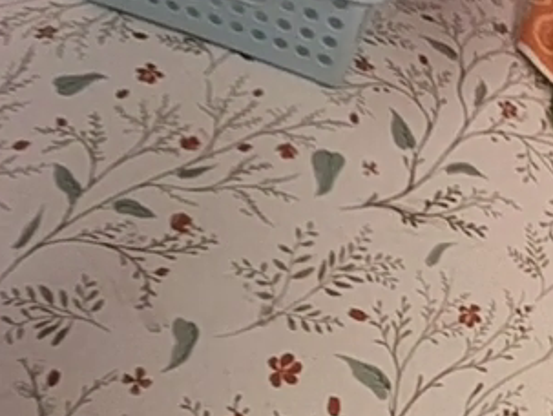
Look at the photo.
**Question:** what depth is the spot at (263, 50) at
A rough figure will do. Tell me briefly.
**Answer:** Close to 382 mm.

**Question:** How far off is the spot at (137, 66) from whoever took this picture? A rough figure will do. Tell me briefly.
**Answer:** 377 mm from the camera.

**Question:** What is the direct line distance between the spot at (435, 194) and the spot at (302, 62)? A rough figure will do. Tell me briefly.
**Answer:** About 114 mm apart.

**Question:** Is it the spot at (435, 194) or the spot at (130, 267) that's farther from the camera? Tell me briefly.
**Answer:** The spot at (435, 194).

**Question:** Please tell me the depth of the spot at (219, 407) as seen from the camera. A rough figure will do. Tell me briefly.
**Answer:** 271 mm, roughly.

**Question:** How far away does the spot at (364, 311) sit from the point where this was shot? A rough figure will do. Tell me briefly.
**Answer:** Looks like 310 mm.

